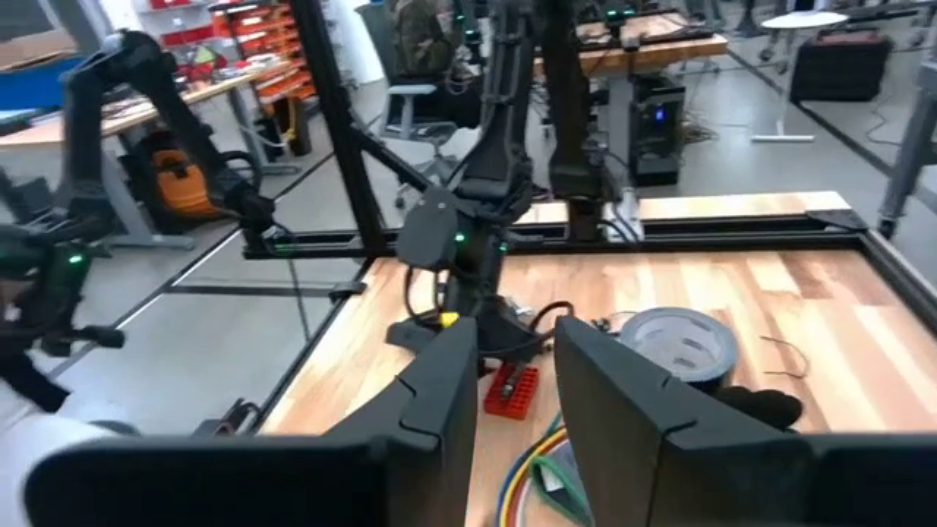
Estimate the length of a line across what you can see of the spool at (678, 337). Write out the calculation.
Actual size ~ 10.4 cm
Opposite edges: (638, 313), (732, 370)
Size in pixels = sqrt((732 - 638)**2 + (370 - 313)**2) = 110 px
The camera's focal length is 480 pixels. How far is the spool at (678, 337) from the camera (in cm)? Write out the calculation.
Depth = focal length * actual size / size in pixels = 480 * 10.4 / 110 = 45.4 cm
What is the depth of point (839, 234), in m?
0.653
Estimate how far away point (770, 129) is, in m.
3.095
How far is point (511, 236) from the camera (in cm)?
77.9
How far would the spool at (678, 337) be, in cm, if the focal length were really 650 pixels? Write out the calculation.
Depth = focal length * actual size / size in pixels = 650 * 10.4 / 110 = 61.5 cm
